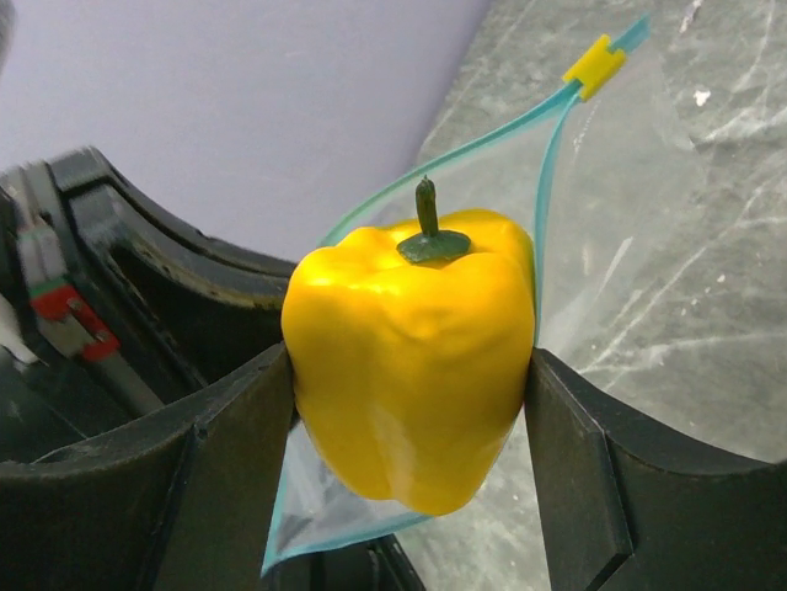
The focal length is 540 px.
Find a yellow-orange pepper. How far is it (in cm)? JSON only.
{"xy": [407, 304], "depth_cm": 12.2}
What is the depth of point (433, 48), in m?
0.623
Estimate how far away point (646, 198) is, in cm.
37.8
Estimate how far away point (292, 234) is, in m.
0.629
